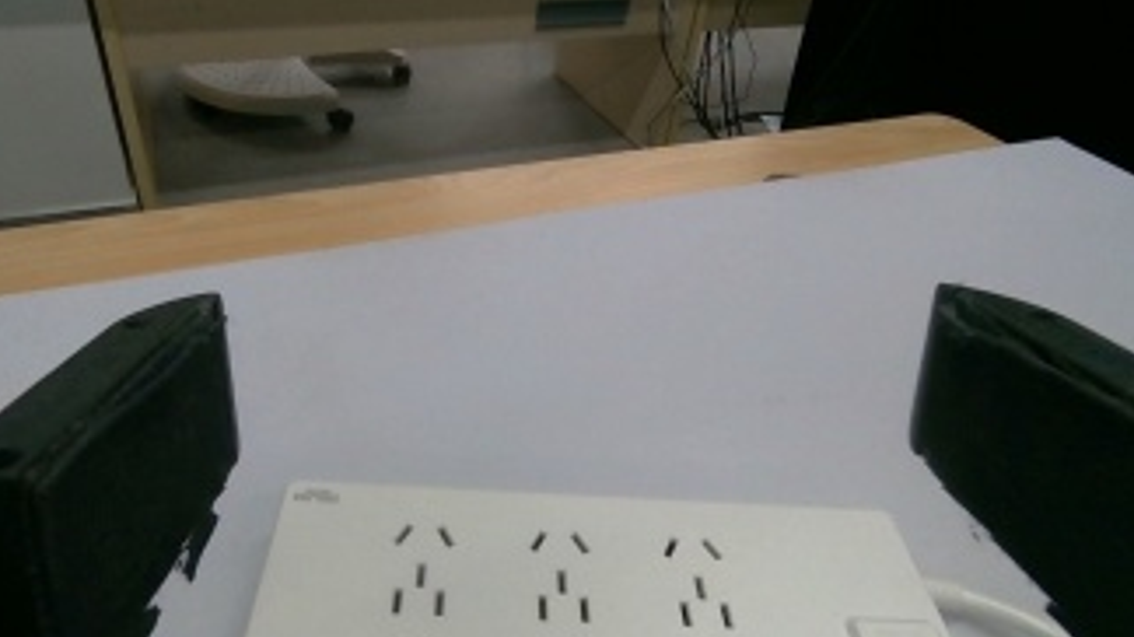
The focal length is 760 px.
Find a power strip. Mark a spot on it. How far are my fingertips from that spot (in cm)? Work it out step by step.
Where the fingertips would meet: pixel (558, 327), depth: about 11.4 cm
Power strip: pixel (446, 593), depth: about 23.2 cm
Ahead = object depth - fingertip depth = 23.2 - 11.4 = 11.8 cm
Right of the fingertips: about -2.4 cm
Down from the fingertips: about 8.9 cm
Total distance = sqrt(ahead^2 + right^2 + down^2) = sqrt(11.8^2 + (-2.4)^2 + 8.9^2) = 15.0 cm
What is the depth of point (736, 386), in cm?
35.2
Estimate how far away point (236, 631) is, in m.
0.24
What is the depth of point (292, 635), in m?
0.22
